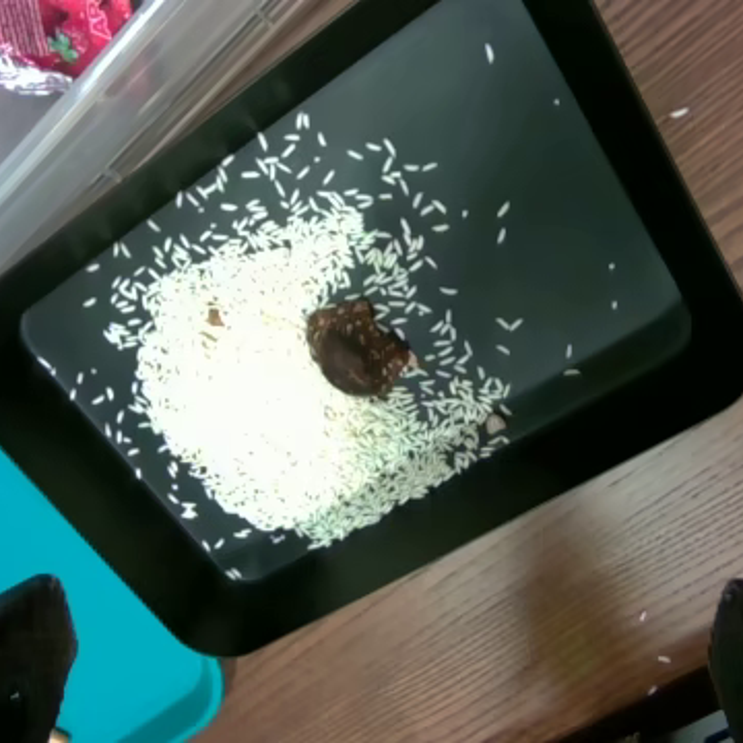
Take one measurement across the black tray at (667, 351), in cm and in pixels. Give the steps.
Actual size ≈ 19.7 cm
Edge pixels: (225, 110), (453, 547)
Size in pixels = √((453 − 225)² + (547 − 110)²) = 493 px
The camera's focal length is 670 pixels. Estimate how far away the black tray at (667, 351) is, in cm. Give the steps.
Depth = focal length × actual size / size in pixels = 670 × 19.7 / 493 = 26.8 cm
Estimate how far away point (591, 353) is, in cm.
28.1
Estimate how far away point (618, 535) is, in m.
0.314
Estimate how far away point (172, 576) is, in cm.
31.2
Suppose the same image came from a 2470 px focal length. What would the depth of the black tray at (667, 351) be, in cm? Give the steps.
Depth = focal length × actual size / size in pixels = 2470 × 19.7 / 493 = 98.7 cm
